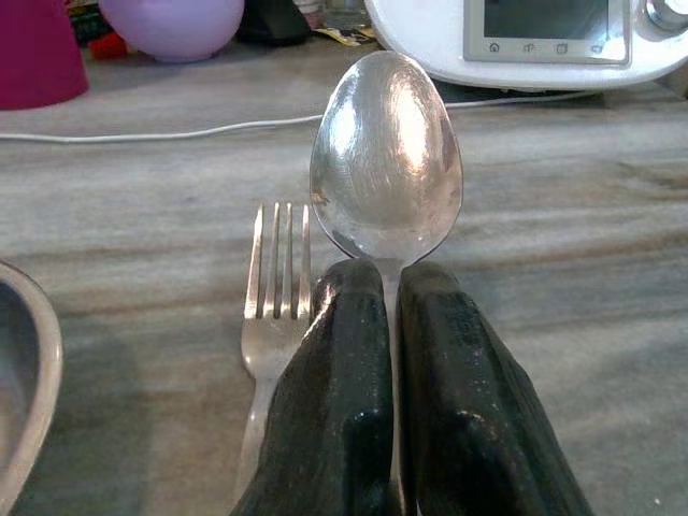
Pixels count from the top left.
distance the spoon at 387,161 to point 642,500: 4 in.
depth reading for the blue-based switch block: Not in frame.
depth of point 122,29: 15 in.
